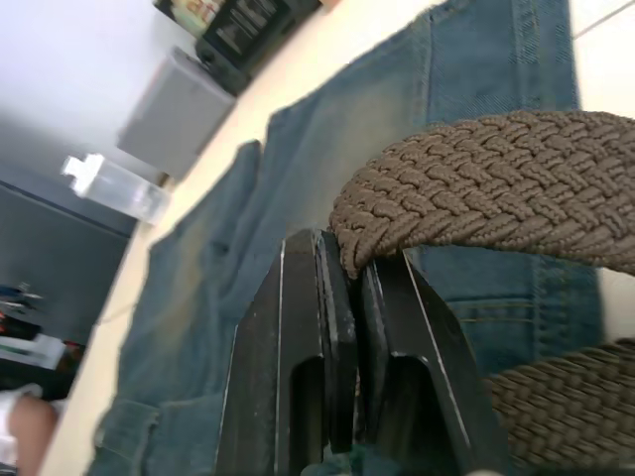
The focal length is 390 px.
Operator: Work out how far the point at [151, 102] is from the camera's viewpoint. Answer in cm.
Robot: 58.8 centimetres.
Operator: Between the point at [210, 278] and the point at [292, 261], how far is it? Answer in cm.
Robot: 32.2 centimetres.
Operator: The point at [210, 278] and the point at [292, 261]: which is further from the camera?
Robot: The point at [210, 278].
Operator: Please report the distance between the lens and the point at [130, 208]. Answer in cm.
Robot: 66.0 centimetres.
